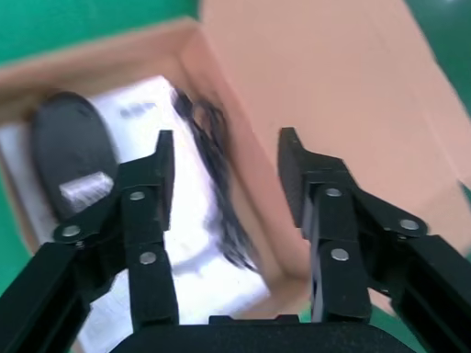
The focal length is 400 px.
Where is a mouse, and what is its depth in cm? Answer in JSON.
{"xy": [73, 151], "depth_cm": 29.0}
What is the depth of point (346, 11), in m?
0.380
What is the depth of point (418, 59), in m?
0.403
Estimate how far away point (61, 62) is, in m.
0.294
